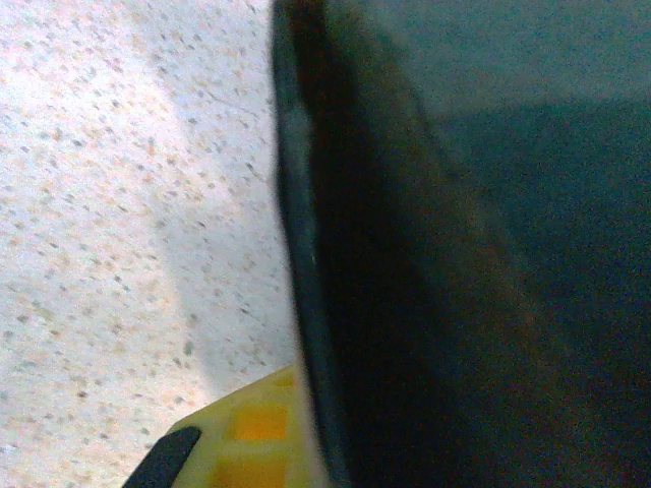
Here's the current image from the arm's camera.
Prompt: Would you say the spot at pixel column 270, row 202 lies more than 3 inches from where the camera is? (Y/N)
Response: Y

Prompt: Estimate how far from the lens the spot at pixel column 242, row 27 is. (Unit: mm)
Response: 212 millimetres

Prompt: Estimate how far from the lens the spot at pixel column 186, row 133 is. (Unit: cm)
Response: 19 centimetres

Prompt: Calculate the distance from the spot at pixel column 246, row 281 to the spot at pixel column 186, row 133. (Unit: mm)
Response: 77 millimetres

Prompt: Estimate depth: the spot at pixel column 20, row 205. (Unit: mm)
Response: 165 millimetres

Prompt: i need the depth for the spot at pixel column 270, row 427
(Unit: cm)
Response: 7 centimetres

